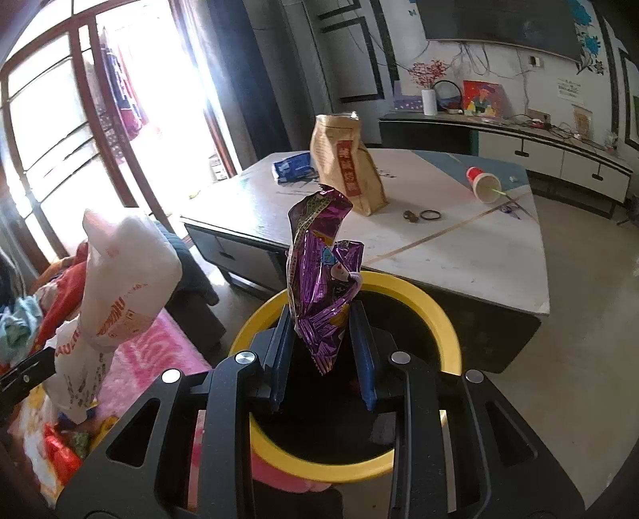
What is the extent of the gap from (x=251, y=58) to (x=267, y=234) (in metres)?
1.676

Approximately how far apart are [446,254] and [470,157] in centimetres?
59.0

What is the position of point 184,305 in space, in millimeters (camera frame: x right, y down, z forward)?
(-444, 168, 711)

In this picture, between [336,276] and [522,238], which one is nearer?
[336,276]

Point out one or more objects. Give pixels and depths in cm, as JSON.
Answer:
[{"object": "brown paper bag", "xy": [347, 168], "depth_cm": 54.6}, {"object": "red cup", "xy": [483, 182], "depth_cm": 50.5}, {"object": "crumpled purple wrapper", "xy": [323, 275], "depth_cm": 10.9}, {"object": "table", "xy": [459, 255], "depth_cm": 42.7}]

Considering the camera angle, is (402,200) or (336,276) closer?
(336,276)

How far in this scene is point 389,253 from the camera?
485mm

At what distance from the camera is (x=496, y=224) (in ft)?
1.516

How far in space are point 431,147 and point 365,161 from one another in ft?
4.016

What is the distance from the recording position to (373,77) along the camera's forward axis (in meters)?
1.687

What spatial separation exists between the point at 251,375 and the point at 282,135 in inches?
82.70

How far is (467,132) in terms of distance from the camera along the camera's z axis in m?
1.235

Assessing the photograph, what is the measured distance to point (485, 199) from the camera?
0.526 metres

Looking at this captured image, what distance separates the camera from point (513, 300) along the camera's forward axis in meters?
0.316

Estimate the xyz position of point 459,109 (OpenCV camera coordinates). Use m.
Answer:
(1.042, -1.089, 1.393)

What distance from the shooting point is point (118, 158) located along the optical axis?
1.144 m

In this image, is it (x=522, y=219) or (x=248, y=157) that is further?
(x=248, y=157)

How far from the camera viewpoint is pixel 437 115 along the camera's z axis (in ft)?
4.548
